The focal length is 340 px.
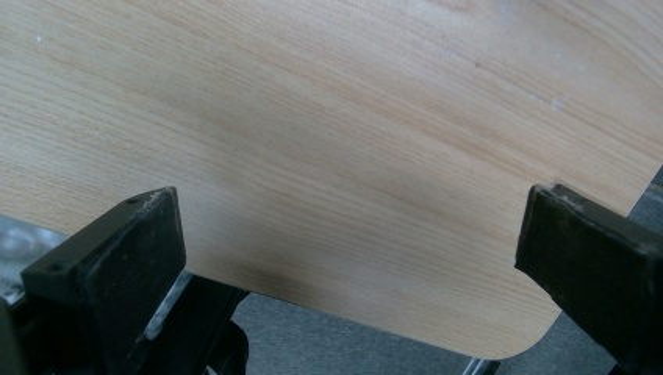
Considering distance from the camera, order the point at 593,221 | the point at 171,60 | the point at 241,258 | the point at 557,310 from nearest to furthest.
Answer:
the point at 593,221 < the point at 171,60 < the point at 241,258 < the point at 557,310

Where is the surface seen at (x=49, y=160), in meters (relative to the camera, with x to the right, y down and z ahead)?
(-0.092, -0.009, 0.110)

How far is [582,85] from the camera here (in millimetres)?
120

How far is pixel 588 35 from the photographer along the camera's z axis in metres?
0.115

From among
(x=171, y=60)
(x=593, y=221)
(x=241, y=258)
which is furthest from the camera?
(x=241, y=258)

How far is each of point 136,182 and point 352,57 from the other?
0.084m

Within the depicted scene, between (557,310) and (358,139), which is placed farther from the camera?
(557,310)

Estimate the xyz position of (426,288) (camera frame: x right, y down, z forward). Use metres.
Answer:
(0.039, 0.041, 0.138)

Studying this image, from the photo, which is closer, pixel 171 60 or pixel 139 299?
pixel 139 299

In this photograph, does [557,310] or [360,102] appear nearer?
[360,102]

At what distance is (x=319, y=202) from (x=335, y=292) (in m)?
0.039

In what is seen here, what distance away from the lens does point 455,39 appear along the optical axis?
4.38 inches

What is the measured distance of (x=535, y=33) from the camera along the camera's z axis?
0.371ft

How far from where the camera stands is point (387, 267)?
0.439 ft

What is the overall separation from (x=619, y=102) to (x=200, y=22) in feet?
0.484

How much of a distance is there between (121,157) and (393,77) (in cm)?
9.4

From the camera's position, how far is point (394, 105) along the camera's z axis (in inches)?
4.55

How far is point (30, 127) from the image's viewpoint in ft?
0.351

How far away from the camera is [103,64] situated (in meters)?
0.104

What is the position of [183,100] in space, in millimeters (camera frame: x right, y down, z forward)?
(-47, -28, 109)

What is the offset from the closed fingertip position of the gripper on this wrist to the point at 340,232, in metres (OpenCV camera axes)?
(-0.005, 0.010, 0.015)

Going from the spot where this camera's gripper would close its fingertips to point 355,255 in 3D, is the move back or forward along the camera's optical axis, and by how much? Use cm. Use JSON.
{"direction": "forward", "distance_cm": 1.8}

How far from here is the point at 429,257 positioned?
13.4 cm

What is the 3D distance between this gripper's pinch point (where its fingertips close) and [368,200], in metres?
0.013

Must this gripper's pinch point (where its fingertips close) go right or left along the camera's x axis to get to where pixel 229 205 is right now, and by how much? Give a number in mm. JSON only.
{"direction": "left", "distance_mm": 45}

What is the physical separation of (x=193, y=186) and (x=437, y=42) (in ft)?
0.312

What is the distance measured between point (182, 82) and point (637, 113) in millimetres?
161
